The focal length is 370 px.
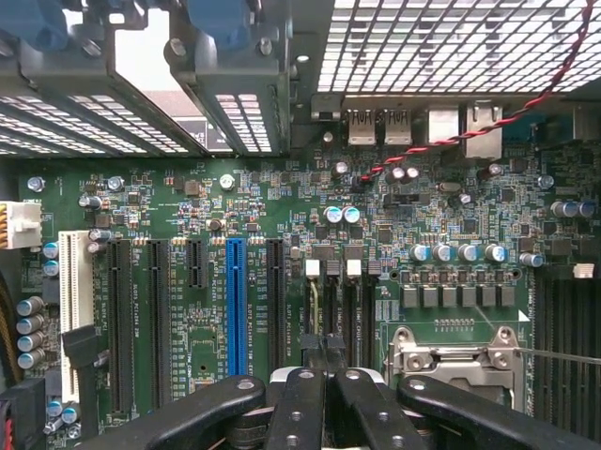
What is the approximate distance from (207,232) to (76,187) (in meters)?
0.074

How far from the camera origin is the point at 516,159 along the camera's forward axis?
200 millimetres

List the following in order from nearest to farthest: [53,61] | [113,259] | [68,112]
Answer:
[53,61]
[68,112]
[113,259]

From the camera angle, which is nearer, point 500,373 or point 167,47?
point 167,47

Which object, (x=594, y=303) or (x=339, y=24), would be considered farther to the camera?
(x=594, y=303)

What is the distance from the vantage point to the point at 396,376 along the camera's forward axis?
0.658ft

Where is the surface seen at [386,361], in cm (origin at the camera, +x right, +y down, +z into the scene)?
(4.7, 7.1, 19.9)

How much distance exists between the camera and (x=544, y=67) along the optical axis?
5.43 inches

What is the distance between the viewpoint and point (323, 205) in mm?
200

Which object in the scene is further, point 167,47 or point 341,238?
point 341,238

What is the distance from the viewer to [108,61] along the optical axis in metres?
0.088

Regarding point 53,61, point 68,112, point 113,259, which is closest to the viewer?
point 53,61

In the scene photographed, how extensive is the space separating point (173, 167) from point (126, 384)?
11.9cm

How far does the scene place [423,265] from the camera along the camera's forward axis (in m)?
0.201

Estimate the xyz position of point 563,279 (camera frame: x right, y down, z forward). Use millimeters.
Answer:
(143, 27, 198)

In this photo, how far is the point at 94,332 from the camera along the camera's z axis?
18.5 cm

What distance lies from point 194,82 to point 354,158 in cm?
11.9

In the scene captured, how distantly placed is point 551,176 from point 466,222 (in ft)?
0.180

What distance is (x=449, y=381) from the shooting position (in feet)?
0.647

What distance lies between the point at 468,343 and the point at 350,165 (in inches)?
4.63

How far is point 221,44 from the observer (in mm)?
84

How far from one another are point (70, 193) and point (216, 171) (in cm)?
7.9

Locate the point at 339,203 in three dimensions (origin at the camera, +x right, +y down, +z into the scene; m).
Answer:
(0.022, -0.014, 0.200)
